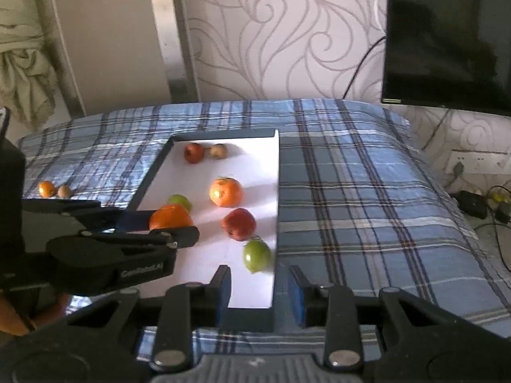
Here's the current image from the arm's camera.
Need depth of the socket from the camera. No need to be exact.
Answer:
0.78 metres
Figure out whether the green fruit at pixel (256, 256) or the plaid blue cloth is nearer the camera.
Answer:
the green fruit
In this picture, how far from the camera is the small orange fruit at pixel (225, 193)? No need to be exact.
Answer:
0.35 metres
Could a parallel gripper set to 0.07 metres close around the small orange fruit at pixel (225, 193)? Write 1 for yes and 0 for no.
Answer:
1
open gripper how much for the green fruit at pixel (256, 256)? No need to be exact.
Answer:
0.03 metres
